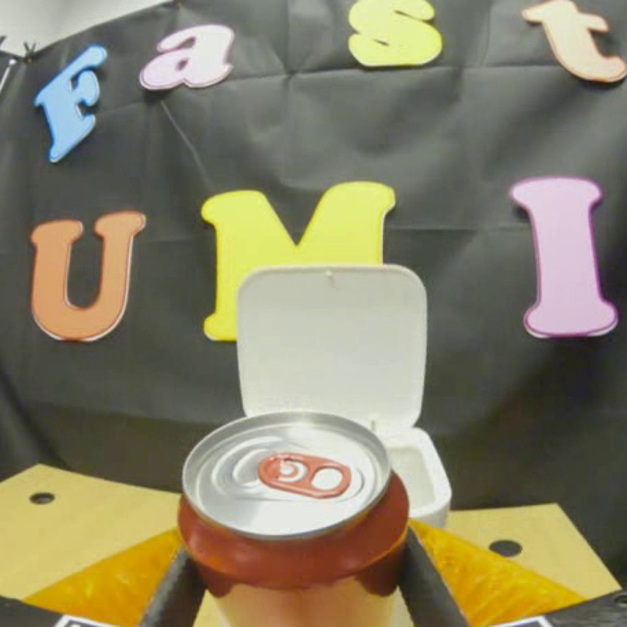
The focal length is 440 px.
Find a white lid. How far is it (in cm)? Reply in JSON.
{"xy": [329, 317], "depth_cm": 43.6}
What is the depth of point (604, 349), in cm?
61.1
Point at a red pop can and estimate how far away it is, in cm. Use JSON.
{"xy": [292, 493], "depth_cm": 10.7}
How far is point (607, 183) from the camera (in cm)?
57.9
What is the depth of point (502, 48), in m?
0.631
